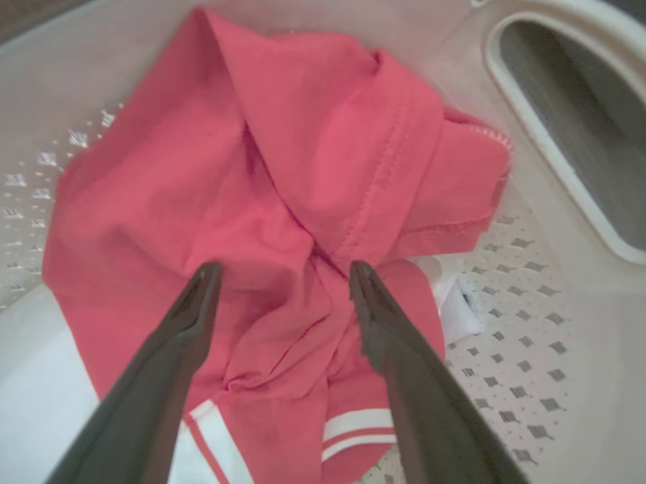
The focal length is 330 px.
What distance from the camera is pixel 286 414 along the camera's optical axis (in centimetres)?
15.4

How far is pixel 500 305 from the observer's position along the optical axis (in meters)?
0.186

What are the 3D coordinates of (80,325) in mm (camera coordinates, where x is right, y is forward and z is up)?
(-106, 134, -37)

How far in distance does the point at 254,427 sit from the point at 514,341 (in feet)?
0.454

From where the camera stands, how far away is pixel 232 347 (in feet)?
0.447

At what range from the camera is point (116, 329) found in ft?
0.440

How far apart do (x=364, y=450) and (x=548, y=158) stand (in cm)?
16.8

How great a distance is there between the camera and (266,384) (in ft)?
0.467

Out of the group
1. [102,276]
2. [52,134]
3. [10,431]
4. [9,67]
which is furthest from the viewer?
[10,431]

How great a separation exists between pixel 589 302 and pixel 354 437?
13.1 cm

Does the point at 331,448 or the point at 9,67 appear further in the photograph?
the point at 331,448

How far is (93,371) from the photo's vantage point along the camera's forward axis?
13.9cm

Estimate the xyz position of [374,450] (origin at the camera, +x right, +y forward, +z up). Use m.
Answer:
(0.028, 0.185, -0.115)

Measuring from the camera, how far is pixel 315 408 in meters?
0.161

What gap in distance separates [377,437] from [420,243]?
0.373 feet

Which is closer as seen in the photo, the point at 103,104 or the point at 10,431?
the point at 103,104

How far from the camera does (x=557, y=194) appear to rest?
0.458 feet

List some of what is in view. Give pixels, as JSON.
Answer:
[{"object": "red clothing", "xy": [270, 169]}, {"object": "basket", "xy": [606, 376]}]
